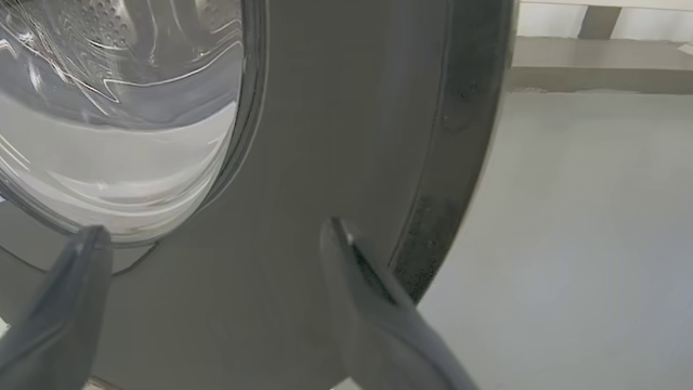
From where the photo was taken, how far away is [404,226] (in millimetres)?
163

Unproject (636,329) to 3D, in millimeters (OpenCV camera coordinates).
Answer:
(368, 173, 795)

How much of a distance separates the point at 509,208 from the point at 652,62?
849 mm

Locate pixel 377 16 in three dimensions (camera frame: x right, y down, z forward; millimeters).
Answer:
(8, -46, 140)

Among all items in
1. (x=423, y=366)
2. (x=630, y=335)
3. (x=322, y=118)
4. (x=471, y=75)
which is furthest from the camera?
(x=630, y=335)

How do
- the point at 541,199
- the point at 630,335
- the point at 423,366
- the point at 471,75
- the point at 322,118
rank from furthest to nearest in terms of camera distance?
the point at 541,199 → the point at 630,335 → the point at 322,118 → the point at 471,75 → the point at 423,366

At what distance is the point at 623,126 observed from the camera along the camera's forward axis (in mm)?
1336

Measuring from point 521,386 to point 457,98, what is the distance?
615 mm

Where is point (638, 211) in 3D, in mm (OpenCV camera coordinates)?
(494, 26, 1042)

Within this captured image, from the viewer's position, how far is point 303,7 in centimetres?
15.1

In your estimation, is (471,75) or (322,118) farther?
(322,118)

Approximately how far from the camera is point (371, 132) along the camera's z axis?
0.513 feet

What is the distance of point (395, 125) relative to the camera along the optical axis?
0.15 meters

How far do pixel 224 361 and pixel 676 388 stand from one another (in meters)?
0.66

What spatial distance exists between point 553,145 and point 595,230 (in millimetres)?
284

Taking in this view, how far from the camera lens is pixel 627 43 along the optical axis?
1663 mm

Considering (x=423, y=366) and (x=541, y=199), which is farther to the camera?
(x=541, y=199)

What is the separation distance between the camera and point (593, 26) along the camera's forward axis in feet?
5.43

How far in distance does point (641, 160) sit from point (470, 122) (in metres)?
1.20

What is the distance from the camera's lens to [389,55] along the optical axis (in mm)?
143

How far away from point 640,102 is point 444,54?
1.52 metres

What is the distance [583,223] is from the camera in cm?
98.7

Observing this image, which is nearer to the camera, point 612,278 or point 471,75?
point 471,75
